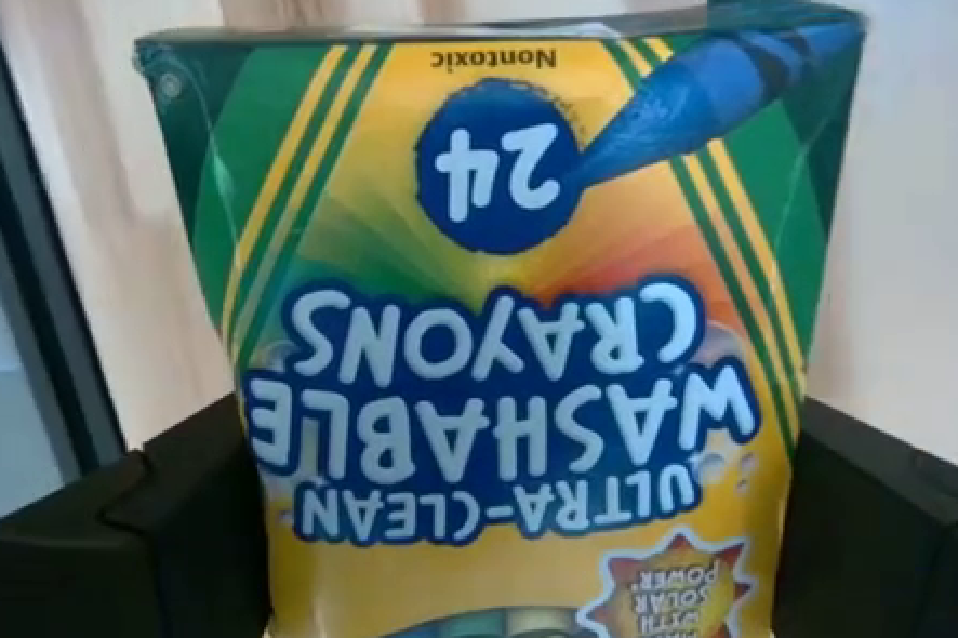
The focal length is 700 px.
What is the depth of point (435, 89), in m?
0.06
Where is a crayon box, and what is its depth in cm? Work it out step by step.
Position in the image: (494, 290)
Endpoints: (217, 324), (812, 324)
Size in pixels = 812 − 217 = 595 px
Actual size ≈ 6.0 cm
Distance = focal length × actual size / size in pixels = 700 × 6.0 / 595 = 7.1 cm
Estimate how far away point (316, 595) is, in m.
0.07
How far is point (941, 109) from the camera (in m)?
0.14
